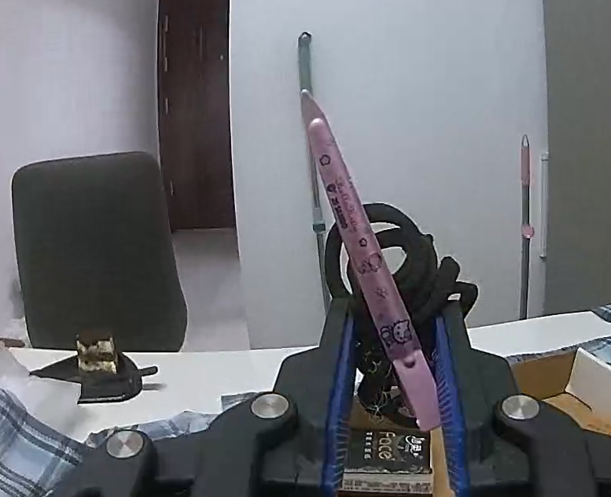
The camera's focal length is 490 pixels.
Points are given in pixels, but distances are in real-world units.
straight-line distance the point at (189, 370) to the point at (242, 257) ... 1.0 metres
which nearer the point at (9, 291) vs the point at (322, 435) ... The point at (322, 435)
measured depth of the point at (542, 44) ... 1.2 metres
the point at (281, 100) z distance from camera ... 1.4 metres
farther target (the point at (242, 257), the point at (395, 305)) ... The point at (242, 257)
sensor-to-point at (189, 370) distance ... 0.5 metres
3D dist the point at (281, 100) to the point at (322, 435) ... 1.4 metres
